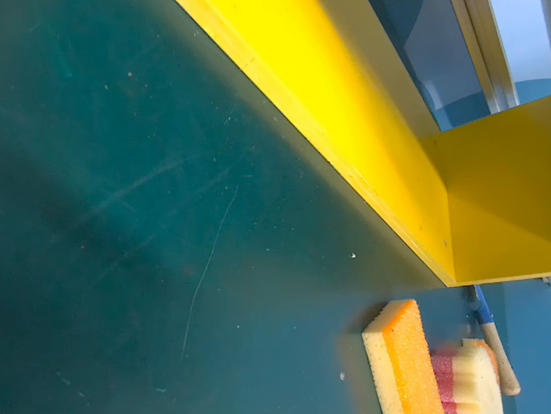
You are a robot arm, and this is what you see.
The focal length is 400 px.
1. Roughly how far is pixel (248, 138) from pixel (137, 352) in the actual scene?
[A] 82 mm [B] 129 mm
[B]
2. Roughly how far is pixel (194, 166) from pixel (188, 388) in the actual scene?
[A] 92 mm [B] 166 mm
[A]
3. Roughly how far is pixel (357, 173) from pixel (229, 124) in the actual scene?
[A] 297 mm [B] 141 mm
[B]
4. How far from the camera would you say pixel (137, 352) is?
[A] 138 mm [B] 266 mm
[A]
